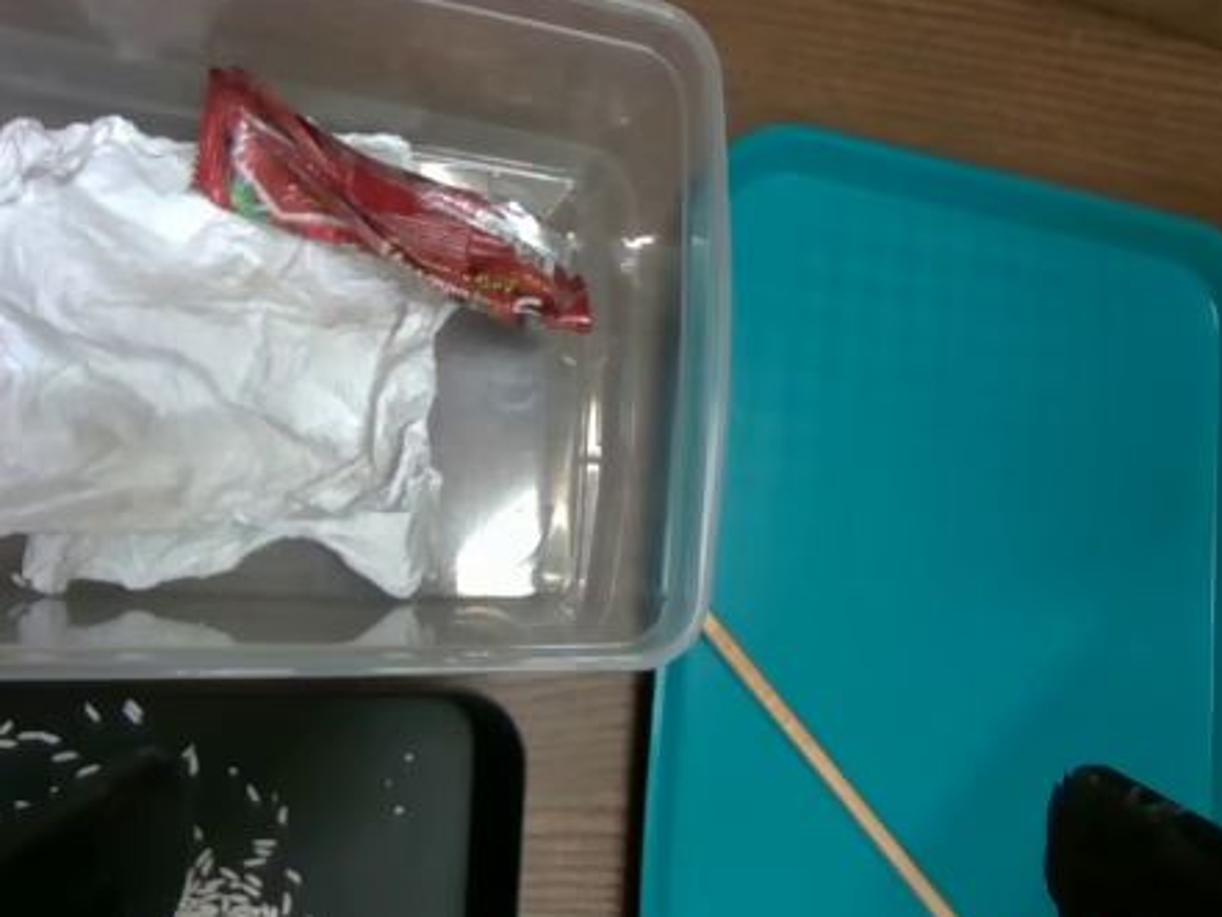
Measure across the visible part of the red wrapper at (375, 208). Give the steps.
Actual span ≈ 13.2 cm
Endpoints: (204, 124), (589, 313)
Apparent span = sqrt((589 - 204)^2 + (313 - 124)^2) = 429 px
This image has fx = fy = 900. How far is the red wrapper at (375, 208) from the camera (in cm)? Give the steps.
Distance = focal length * actual span / apparent span = 900 * 13.2 / 429 = 27.7 cm
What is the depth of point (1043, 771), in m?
0.394
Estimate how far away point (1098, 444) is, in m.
0.417
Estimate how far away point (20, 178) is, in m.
0.252
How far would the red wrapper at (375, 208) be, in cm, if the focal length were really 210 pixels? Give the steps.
Distance = focal length * actual span / apparent span = 210 * 13.2 / 429 = 6.5 cm
